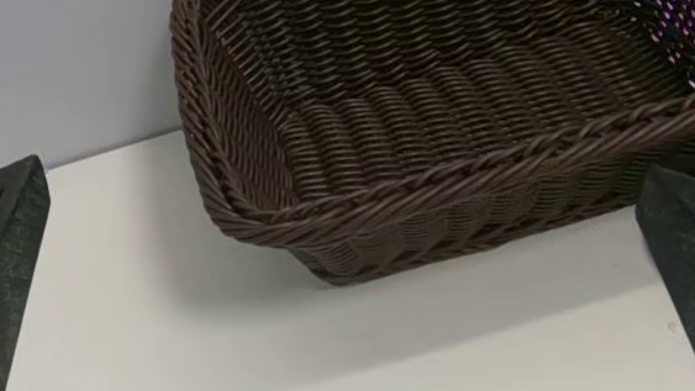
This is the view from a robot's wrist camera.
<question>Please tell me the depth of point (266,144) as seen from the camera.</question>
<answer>I'd say 0.453 meters.</answer>
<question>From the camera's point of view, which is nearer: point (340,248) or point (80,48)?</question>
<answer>Point (340,248) sits closer.</answer>
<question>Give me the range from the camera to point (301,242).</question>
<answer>Roughly 0.328 meters from the viewpoint.</answer>
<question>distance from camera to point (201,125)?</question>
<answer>About 0.370 meters from the camera.</answer>
